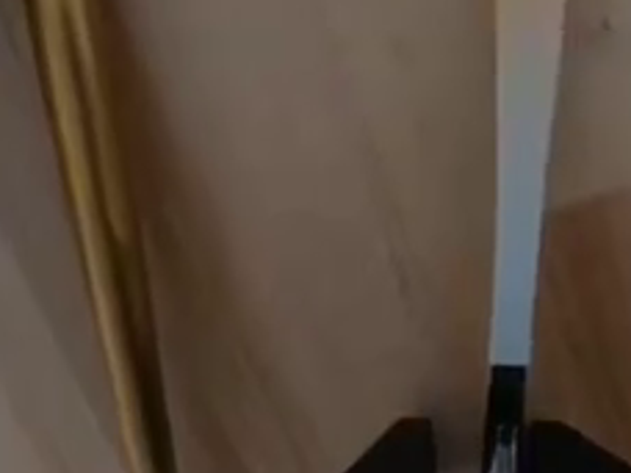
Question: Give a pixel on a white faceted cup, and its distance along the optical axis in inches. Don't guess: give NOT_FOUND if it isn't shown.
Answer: NOT_FOUND

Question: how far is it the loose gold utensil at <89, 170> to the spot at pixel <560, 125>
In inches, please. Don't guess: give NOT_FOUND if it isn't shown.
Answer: 2.0 in

